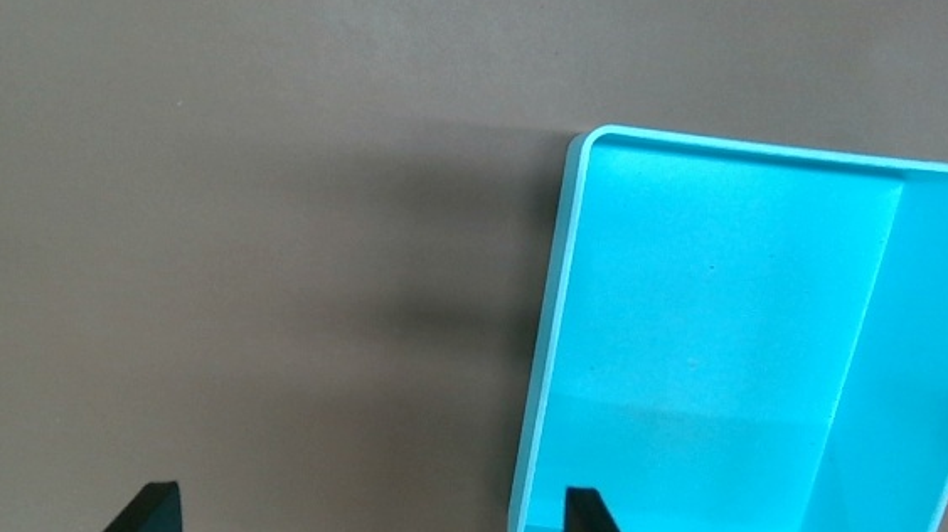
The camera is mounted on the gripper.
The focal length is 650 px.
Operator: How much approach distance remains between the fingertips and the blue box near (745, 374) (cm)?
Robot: 28.6 centimetres
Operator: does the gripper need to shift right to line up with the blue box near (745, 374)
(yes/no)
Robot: Yes
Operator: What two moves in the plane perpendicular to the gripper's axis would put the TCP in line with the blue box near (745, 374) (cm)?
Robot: 24.1 centimetres right and 5.0 centimetres down
